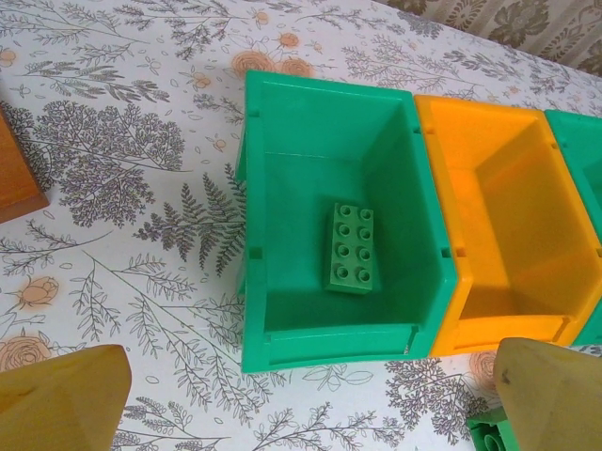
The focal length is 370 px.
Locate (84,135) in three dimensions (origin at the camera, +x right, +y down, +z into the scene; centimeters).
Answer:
(-16.5, -6.8, 27.3)

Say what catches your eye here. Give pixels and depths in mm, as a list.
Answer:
- orange bin (515, 207): 313 mm
- eight-stud green lego (349, 247): 266 mm

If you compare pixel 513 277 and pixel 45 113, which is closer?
pixel 45 113

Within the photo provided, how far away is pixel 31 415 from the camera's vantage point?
64 mm

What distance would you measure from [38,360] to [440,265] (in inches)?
9.49

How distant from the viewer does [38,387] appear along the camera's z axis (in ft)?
0.230

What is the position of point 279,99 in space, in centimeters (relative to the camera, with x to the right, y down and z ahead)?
(-1.6, -8.5, 24.5)

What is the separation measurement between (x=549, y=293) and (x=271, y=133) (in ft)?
0.806

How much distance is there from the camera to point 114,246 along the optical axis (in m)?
0.247

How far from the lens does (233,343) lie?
0.793 ft

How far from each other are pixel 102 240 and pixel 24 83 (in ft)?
0.475

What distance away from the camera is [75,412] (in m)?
0.075

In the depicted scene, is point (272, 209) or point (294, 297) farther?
point (272, 209)

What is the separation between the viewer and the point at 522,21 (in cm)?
44.8

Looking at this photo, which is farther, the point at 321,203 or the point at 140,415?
the point at 321,203

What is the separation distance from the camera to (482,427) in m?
0.251

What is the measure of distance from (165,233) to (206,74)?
15.4 centimetres

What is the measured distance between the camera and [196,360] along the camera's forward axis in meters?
0.232
